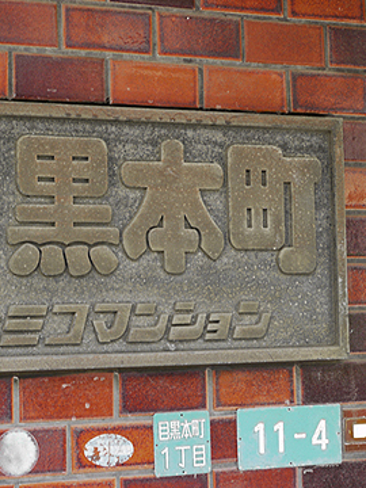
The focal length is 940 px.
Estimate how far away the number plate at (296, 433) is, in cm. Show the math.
Edges: (237, 440), (342, 434)
True size ≈ 10.6 cm
Size in pixels = √((342 − 237)² + (440 − 434)²) = 105 px
Depth = focal length × true size / size in pixels = 940 × 10.6 / 105 = 94.9 cm
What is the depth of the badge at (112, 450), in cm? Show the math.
Edges: (83, 450), (134, 450)
True size ≈ 4.8 cm
Size in pixels = 134 − 83 = 51 px
Depth = focal length × true size / size in pixels = 940 × 4.8 / 51 = 88.5 cm
